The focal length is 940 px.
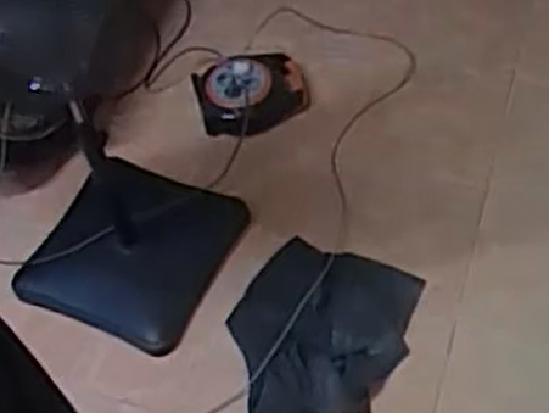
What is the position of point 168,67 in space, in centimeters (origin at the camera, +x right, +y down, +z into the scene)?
(-23.2, -30.5, 206.6)

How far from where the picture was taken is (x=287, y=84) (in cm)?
200.7

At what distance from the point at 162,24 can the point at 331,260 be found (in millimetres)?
703

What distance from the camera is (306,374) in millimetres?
1656

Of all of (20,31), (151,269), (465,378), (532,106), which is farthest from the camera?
(532,106)

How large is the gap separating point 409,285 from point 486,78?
2.047ft

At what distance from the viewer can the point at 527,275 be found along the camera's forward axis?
5.637 feet

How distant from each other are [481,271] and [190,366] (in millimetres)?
558

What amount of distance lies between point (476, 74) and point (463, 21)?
135mm

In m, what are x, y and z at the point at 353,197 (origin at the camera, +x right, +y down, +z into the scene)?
(0.152, -0.017, 1.810)

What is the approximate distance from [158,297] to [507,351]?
646mm

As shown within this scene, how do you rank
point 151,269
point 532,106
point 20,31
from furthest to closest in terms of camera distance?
point 532,106 → point 151,269 → point 20,31

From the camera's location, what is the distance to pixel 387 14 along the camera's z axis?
2.14m

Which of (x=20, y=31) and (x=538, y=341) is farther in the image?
(x=538, y=341)

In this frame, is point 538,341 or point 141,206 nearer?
point 538,341

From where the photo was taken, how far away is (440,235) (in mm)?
1782

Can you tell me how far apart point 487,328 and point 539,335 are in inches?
3.62

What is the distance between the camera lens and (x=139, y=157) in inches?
77.98

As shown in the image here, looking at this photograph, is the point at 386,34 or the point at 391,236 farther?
the point at 386,34

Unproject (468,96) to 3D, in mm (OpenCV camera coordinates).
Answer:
(442, -250, 2131)

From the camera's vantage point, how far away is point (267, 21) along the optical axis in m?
2.14

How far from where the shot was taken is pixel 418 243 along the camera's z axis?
1770 millimetres

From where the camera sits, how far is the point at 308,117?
1.98 metres
